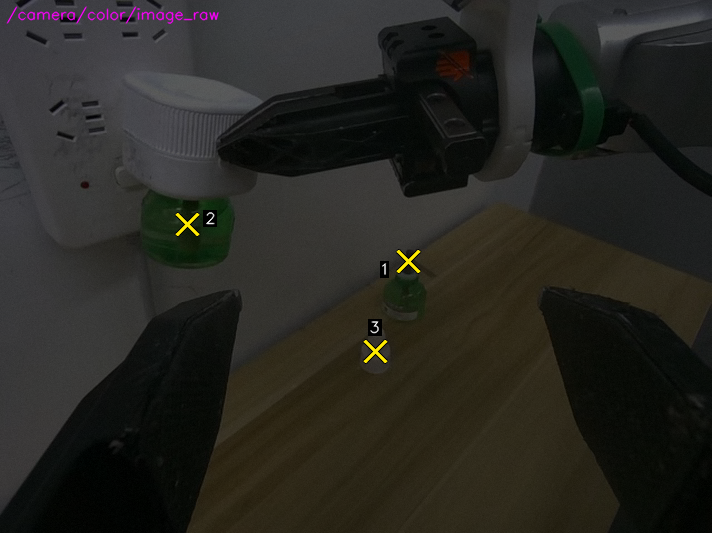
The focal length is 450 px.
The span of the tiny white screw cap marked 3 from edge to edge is 28 millimeters.
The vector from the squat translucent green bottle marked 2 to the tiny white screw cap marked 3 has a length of 259 millimeters.
